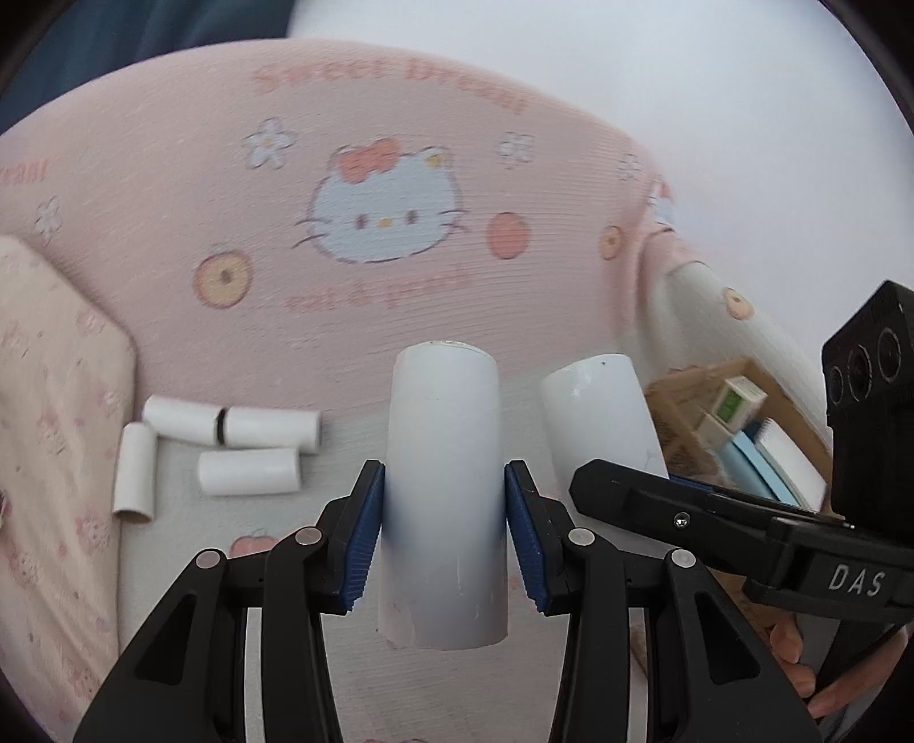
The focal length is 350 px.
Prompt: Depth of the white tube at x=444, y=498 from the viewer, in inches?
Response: 4.1

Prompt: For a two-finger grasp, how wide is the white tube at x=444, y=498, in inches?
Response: 1.5

